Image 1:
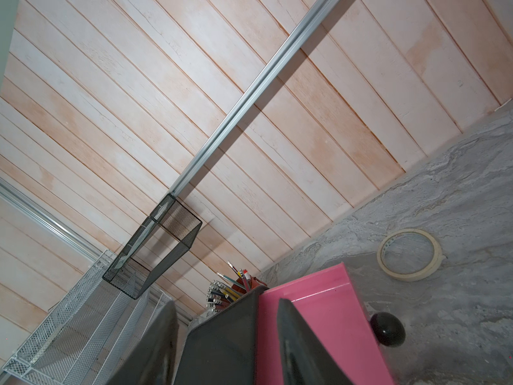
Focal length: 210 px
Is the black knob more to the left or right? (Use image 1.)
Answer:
right
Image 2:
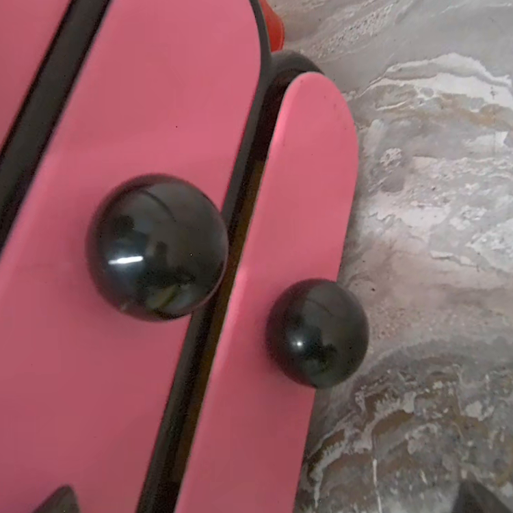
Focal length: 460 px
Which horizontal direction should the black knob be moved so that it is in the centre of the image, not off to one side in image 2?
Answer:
right
